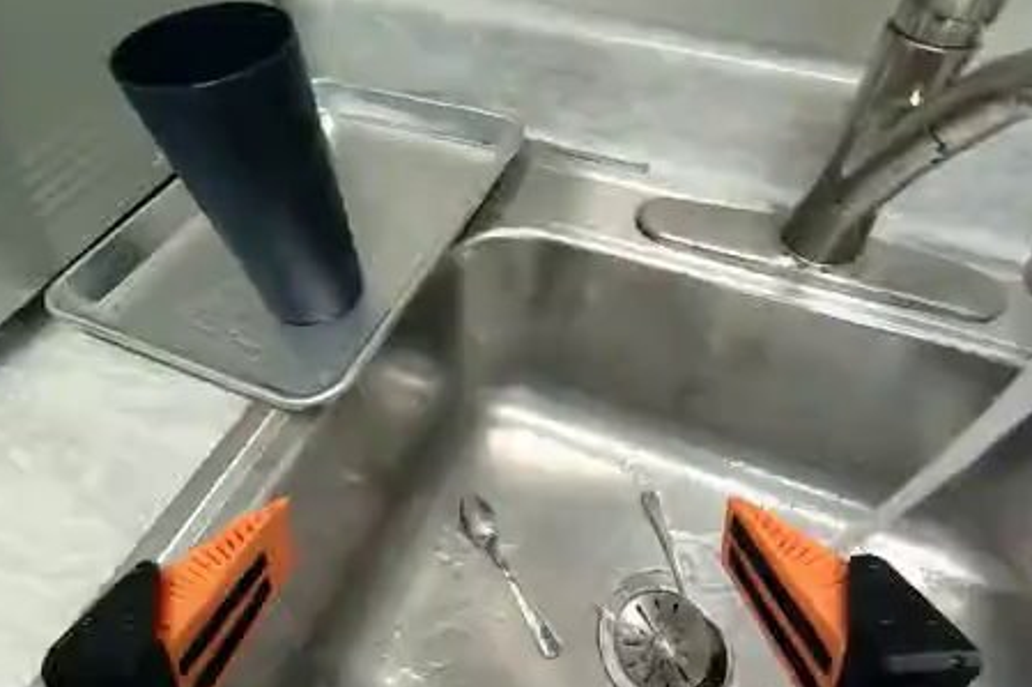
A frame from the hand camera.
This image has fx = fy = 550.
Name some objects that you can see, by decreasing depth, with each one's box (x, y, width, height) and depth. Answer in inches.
1. metal spoon: [460, 494, 101, 165]; 20.1 in
2. metal tray: [46, 80, 476, 329]; 18.8 in
3. dark blue cup: [110, 2, 253, 322]; 9.5 in

